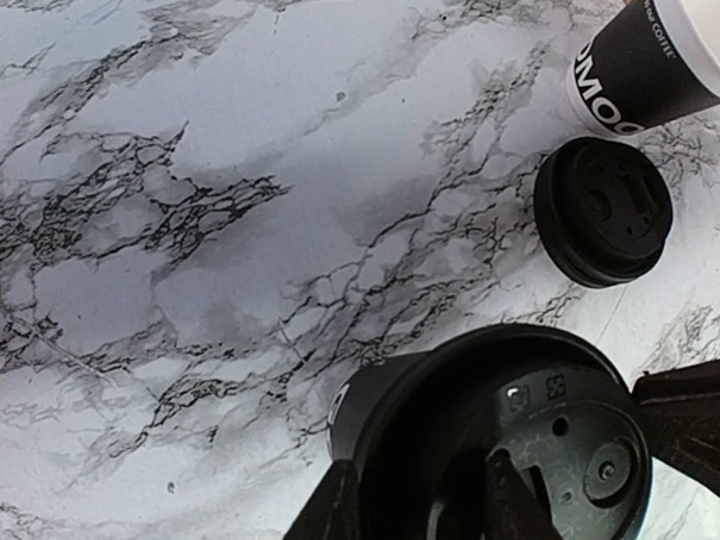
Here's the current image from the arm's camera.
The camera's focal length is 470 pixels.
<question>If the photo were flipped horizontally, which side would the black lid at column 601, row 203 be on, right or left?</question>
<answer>Left</answer>
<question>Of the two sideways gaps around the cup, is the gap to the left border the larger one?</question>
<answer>Yes</answer>
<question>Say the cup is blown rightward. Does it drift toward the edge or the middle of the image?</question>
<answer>The edge</answer>
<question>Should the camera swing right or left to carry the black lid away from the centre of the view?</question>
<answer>Left</answer>
